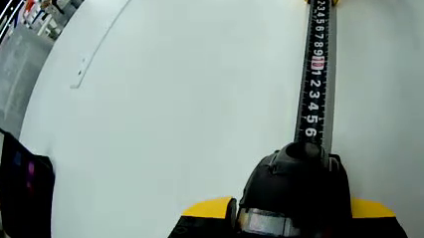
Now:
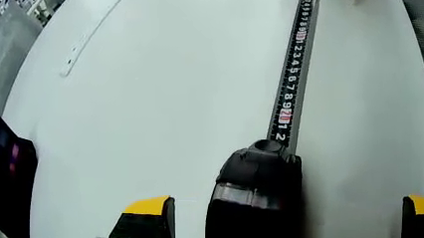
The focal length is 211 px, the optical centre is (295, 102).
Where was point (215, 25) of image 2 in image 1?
[228, 22]
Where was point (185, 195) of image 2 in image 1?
hidden
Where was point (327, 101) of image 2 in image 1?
[361, 91]
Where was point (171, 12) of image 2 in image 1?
[181, 15]
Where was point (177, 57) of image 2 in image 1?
[191, 60]
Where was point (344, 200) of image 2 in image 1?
[388, 201]
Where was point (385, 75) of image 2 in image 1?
[418, 57]
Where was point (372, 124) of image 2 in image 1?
[412, 114]
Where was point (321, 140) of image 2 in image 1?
[359, 137]
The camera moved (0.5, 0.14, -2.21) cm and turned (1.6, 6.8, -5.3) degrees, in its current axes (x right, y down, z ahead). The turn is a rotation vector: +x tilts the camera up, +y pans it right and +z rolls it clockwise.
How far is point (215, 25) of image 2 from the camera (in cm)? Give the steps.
Match in image 1: (228, 22)
Lens distortion: too large to triangulate
Depth ≈ 25.9 cm
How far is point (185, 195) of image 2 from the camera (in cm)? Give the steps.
Match in image 1: hidden, so can't triangulate
Depth ≈ 15.9 cm
